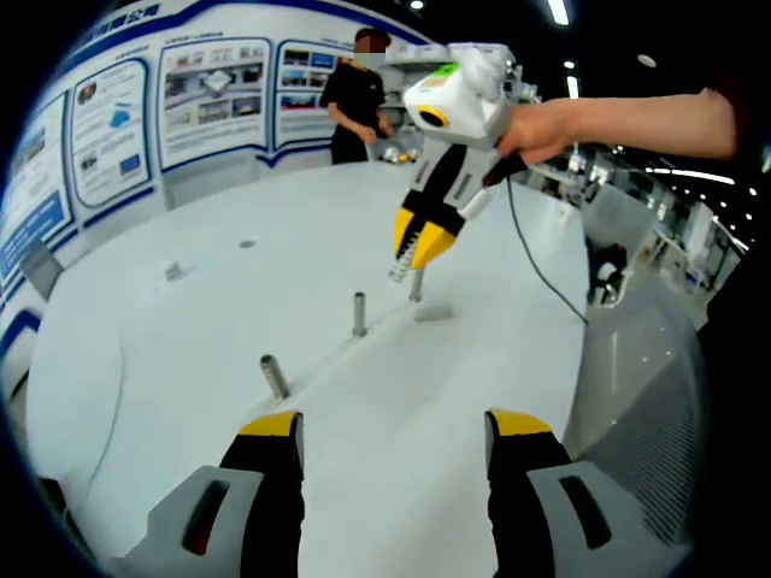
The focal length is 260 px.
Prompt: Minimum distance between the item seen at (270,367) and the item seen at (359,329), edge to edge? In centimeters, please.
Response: 10 cm

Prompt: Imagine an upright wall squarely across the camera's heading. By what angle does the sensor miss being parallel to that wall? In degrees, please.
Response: 37 deg

